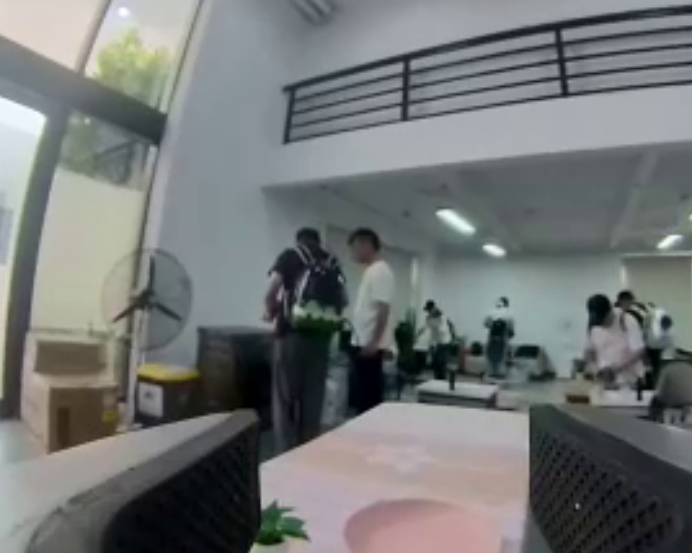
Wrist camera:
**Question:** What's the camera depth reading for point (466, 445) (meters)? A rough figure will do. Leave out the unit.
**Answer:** 1.1

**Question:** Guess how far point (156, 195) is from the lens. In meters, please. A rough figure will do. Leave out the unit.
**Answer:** 3.4

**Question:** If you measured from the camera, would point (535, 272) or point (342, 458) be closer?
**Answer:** point (342, 458)

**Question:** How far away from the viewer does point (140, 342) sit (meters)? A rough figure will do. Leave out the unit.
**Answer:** 3.1

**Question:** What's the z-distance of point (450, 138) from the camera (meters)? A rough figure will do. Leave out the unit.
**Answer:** 3.2

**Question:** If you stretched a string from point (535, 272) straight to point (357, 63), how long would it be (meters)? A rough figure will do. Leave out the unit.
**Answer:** 4.9

